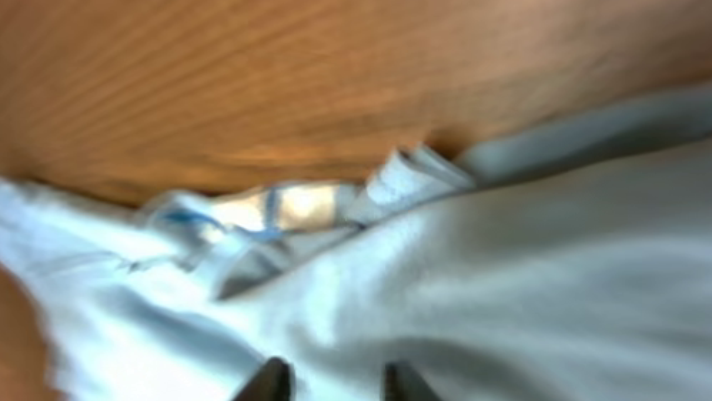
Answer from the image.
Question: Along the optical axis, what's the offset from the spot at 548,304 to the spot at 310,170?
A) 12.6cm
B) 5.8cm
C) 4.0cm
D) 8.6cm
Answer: C

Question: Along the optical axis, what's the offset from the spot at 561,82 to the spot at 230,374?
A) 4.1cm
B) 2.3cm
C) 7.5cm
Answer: C

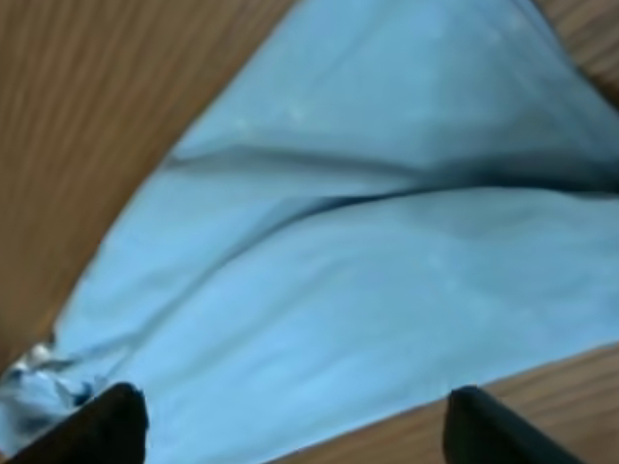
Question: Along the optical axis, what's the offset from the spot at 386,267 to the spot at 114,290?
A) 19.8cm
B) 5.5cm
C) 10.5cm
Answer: C

